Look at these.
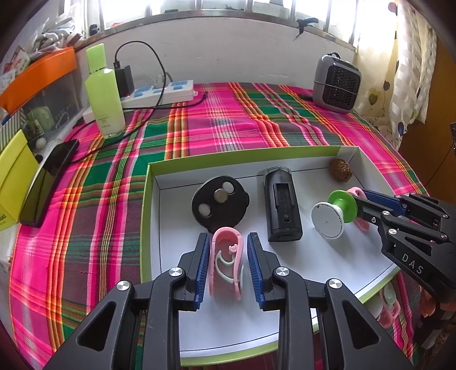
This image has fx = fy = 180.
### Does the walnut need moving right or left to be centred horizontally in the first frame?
left

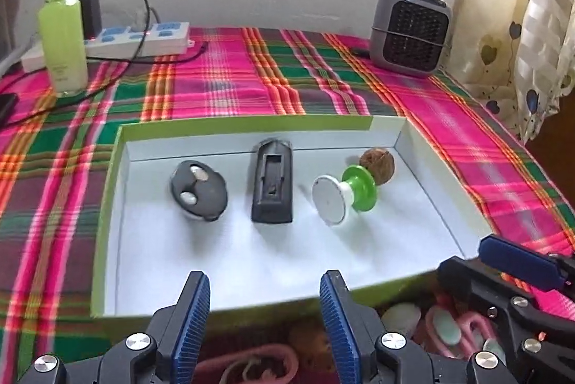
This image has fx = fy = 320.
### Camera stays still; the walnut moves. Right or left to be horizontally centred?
left

